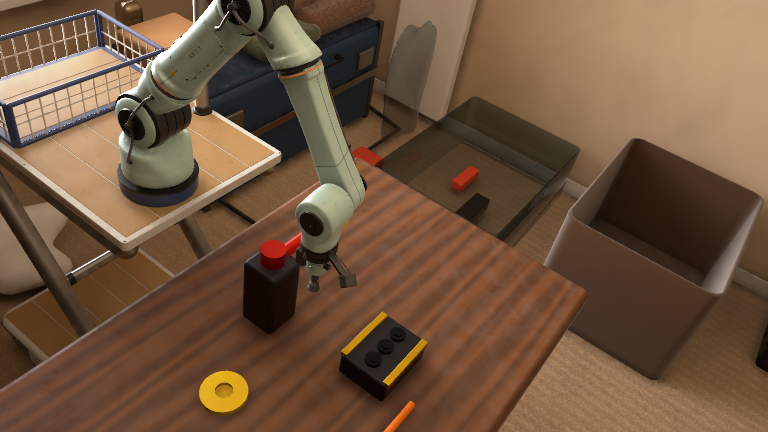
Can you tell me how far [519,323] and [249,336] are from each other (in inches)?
25.48

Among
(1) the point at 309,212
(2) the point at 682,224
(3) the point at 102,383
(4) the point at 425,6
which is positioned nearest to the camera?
(1) the point at 309,212

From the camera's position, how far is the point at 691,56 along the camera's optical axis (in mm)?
2714

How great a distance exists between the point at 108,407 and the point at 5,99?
2.733 ft

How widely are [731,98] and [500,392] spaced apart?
6.425 feet

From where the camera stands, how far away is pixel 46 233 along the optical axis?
2.394m

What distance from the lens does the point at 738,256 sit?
7.831 feet

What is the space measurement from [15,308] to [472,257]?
1.517 meters

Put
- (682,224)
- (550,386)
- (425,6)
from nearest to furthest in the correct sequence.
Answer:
(550,386)
(682,224)
(425,6)

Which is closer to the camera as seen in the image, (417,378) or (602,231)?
(417,378)

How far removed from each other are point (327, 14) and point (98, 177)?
70.03 inches

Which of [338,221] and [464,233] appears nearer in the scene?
[338,221]

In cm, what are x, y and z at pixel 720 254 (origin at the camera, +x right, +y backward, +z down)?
(152.4, -292.7, 17.4)

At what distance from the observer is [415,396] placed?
1376mm

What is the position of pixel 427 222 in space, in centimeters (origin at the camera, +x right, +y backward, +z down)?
(12.2, -180.7, 1.8)

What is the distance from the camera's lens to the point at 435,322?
1539 mm

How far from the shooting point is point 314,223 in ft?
3.624

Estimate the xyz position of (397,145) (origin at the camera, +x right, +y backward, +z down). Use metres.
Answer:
(0.072, -3.441, -0.375)

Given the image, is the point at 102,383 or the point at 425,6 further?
the point at 425,6

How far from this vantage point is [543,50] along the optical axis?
3.090 m

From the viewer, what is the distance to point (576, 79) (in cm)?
306.0

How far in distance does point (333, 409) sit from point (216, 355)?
276mm

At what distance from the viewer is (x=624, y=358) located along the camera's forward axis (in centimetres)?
254.6
